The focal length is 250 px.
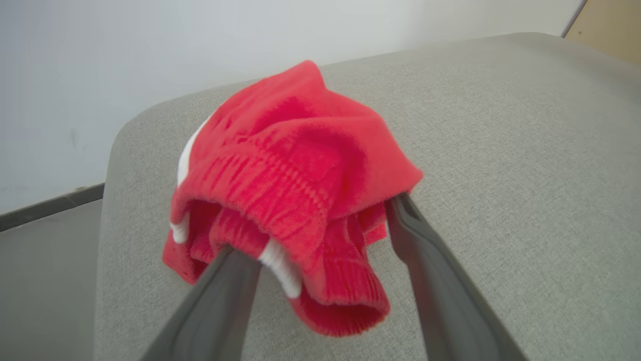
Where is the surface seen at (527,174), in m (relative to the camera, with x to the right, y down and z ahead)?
(0.212, -0.005, 0.252)

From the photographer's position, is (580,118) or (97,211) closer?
(580,118)

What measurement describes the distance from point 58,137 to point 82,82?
153 mm

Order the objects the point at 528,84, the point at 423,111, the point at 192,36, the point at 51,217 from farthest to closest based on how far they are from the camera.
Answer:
the point at 51,217 → the point at 192,36 → the point at 528,84 → the point at 423,111

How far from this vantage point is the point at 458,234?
0.207 m

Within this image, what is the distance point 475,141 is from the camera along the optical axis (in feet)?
0.915

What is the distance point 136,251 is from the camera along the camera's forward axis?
0.198 metres

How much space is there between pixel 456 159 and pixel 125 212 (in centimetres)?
32.5

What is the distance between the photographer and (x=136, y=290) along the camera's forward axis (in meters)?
0.180

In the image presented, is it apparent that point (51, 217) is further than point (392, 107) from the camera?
Yes

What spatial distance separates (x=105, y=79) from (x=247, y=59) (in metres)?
0.305

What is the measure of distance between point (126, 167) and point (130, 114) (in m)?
0.424

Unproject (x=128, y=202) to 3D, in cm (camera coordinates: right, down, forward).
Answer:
(-17.9, 2.1, 23.0)

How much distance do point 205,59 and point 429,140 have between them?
54.5 cm

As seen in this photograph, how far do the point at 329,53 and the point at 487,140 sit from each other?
55.4 centimetres

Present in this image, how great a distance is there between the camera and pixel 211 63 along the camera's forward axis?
0.587 m

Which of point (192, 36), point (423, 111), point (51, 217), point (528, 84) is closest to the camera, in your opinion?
point (423, 111)

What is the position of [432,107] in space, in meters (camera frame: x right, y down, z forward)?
(0.142, -0.092, 0.315)

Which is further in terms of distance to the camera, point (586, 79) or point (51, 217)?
point (51, 217)

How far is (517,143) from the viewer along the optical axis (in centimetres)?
28.0

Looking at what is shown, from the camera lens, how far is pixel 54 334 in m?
0.466

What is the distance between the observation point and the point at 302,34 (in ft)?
2.085

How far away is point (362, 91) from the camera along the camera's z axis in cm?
32.9
